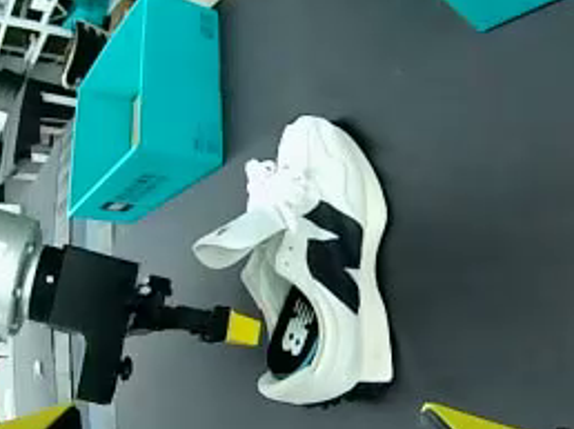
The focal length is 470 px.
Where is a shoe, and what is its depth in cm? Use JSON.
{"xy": [310, 230], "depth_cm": 41.3}
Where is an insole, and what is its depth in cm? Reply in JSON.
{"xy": [294, 338], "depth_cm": 41.5}
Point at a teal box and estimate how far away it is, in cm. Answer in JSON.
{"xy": [152, 96], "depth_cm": 63.0}
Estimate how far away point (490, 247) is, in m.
0.35
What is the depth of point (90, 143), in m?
0.94
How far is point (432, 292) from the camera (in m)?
0.39
